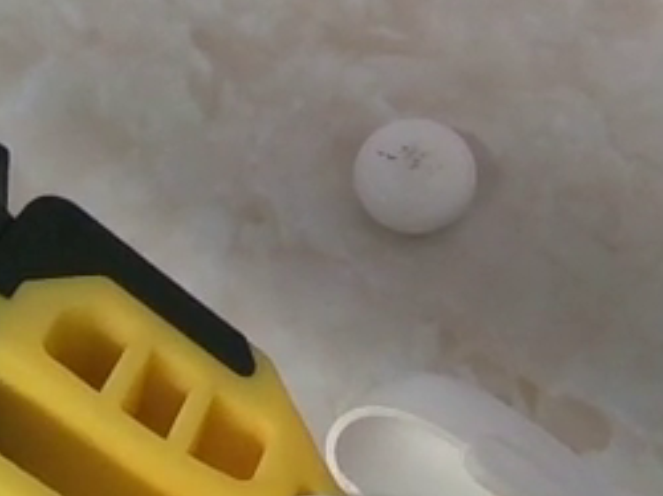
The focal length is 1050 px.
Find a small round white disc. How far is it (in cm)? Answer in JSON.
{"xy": [417, 176], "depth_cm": 41.7}
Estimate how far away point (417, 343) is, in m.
0.40
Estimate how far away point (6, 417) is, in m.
0.14
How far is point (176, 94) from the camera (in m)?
0.46
